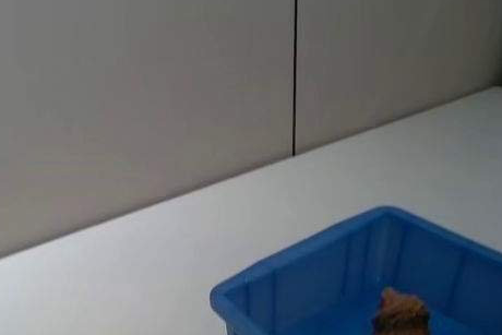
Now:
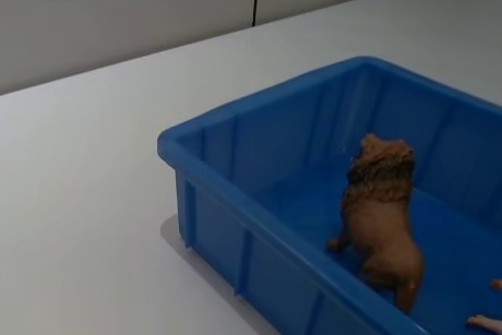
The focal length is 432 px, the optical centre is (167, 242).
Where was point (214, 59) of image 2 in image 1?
[258, 190]
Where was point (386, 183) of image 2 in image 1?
[404, 334]
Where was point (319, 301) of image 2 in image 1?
out of view
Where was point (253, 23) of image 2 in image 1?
[293, 153]
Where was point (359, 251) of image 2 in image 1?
out of view
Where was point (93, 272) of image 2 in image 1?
out of view
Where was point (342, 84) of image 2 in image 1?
[367, 231]
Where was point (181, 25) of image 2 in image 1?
[228, 161]
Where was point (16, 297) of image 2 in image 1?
out of view
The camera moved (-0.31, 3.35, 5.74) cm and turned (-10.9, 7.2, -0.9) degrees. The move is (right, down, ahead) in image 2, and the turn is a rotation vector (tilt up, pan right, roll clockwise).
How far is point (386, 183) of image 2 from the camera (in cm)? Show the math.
Same point in image 1: (404, 334)
Lens distortion: small
With the camera's turn undone = (404, 334) rotated by (10.9, -7.2, 0.9) degrees = (333, 251)
Parallax in y = 251 - 183 = 68 px
Pixels from centre = 251 - 242 = 9 px
Depth = (focal length * move down - pixels from centre * move ahead) / parallax = (432 * 3.35 - 9 * 5.74) / 68 = (1447.2 - 51.66) / 68 = 1395.54 / 68 = 20.5 cm
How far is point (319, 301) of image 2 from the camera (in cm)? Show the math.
Same point in image 1: out of view, so can't triangulate
Depth by eye ≈ 17.2 cm
